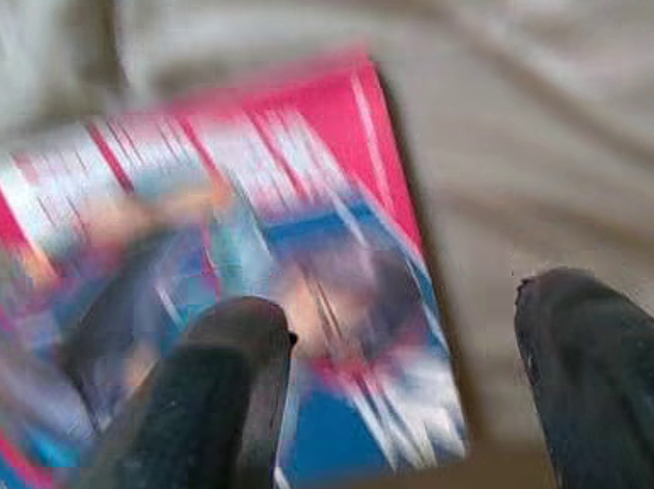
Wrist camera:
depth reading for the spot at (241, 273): 25.8 centimeters
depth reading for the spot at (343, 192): 25.7 centimeters
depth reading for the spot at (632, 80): 24.6 centimeters
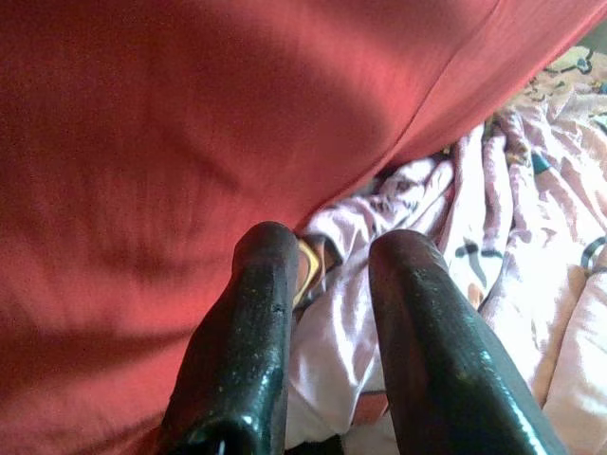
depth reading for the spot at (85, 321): 11.8 centimeters
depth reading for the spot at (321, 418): 31.8 centimeters
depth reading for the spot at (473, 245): 41.1 centimeters
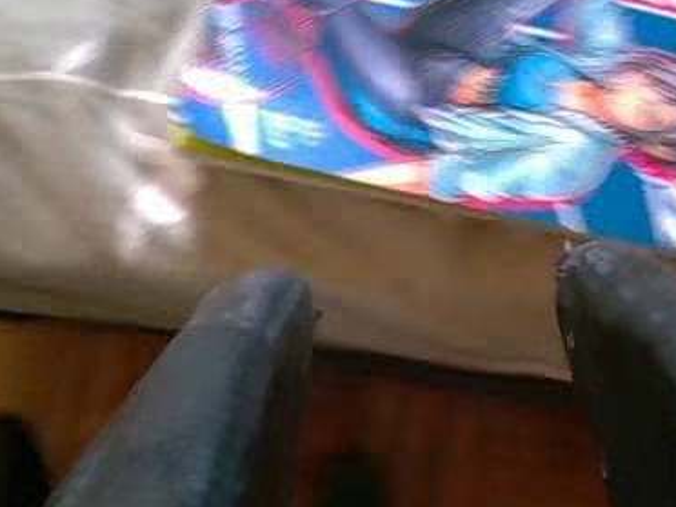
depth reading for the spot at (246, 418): 6.5 centimeters
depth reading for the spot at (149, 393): 6.8 centimeters
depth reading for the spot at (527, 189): 27.4 centimeters
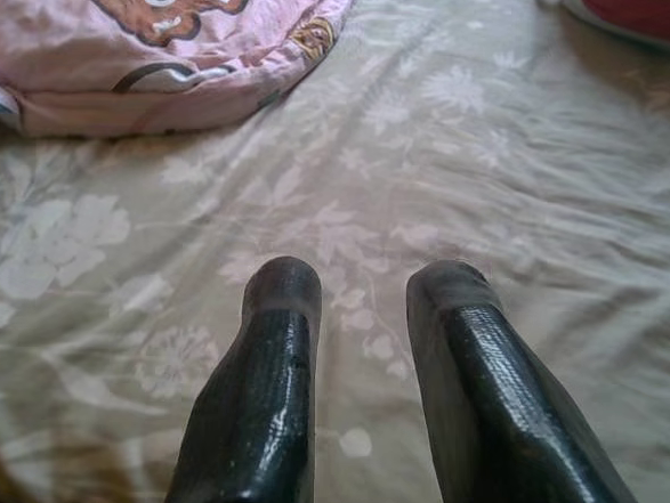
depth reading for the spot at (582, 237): 45.1 centimeters
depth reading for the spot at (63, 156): 47.3 centimeters
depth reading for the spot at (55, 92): 47.2 centimeters
